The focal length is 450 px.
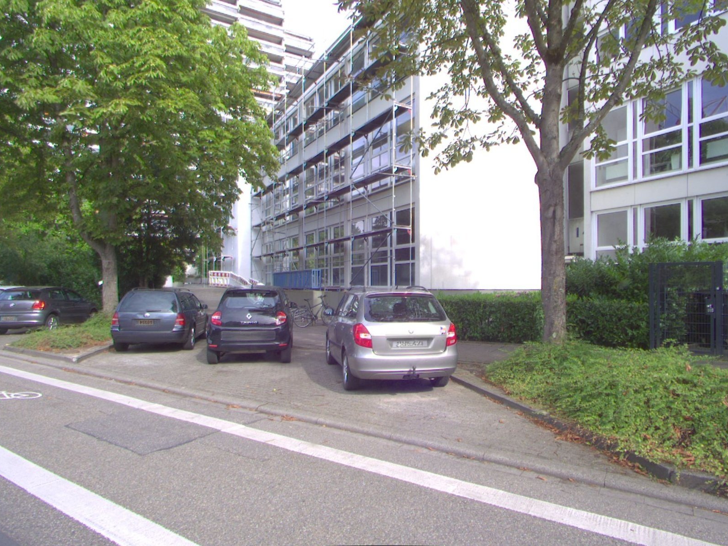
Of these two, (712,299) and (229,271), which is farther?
(229,271)

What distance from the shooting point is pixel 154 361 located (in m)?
9.30

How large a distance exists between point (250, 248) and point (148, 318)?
2118 cm

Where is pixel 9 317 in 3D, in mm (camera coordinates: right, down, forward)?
(-10625, 1283, 13796)

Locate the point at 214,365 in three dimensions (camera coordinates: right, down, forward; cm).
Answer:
(-294, 174, 886)

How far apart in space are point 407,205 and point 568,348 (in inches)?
409

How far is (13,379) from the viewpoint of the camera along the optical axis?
7475 millimetres

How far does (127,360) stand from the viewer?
370 inches

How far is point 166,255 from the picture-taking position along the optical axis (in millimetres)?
20711

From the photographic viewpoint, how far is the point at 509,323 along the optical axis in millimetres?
11159

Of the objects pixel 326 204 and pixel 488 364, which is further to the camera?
pixel 326 204

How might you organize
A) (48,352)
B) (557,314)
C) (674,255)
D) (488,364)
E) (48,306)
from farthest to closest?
(48,306)
(674,255)
(48,352)
(488,364)
(557,314)

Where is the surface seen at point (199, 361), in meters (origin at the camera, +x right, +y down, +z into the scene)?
(-3.36, 1.75, 9.23)

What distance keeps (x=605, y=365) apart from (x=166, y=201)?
17.8m

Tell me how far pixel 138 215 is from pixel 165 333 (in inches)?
385

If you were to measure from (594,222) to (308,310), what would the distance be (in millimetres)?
11495

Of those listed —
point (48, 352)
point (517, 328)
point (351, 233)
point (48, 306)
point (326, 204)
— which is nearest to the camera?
point (48, 352)

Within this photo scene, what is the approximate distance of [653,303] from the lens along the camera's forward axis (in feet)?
30.8

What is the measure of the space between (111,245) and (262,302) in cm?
770

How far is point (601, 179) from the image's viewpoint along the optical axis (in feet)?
57.1

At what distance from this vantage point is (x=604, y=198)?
1671 cm

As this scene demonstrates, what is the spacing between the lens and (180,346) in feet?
37.7

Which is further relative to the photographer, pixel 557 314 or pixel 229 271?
pixel 229 271
